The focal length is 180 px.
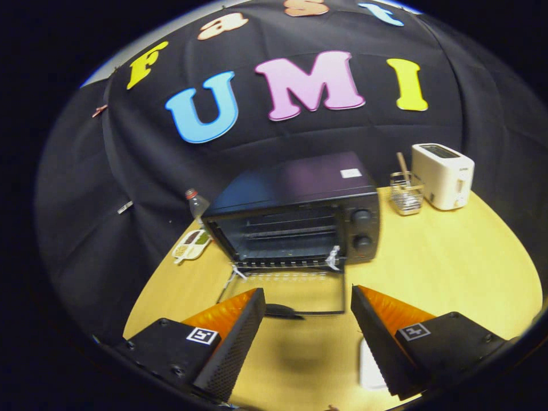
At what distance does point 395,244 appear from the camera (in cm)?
36.6

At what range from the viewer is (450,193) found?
0.335m

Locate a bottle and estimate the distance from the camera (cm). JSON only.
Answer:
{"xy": [196, 202], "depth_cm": 50.9}

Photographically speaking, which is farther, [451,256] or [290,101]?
[290,101]

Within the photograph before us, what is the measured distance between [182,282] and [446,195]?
2.862 ft

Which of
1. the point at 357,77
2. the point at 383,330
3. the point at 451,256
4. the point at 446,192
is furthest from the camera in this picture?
the point at 357,77

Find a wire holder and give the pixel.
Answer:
(406, 193)

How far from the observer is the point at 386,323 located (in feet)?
0.223

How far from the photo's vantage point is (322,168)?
39.9 cm

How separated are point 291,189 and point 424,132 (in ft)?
2.317

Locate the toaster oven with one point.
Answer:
[303,212]

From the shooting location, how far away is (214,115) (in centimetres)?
62.2

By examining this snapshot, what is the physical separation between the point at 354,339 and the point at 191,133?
0.908 m

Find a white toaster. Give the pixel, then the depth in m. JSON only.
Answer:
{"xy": [444, 174], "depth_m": 0.323}

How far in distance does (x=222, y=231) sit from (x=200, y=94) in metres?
0.643

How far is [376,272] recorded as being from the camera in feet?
1.050

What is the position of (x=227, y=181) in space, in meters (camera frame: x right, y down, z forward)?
(-0.208, -0.118, 0.790)

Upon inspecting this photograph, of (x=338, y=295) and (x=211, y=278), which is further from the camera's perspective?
(x=211, y=278)

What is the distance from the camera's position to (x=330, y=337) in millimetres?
222

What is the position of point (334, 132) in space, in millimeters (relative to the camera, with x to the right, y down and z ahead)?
(213, -318, 611)

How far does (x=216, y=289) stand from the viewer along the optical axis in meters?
0.434

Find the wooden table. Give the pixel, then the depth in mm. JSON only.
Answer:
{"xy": [452, 268], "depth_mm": 218}
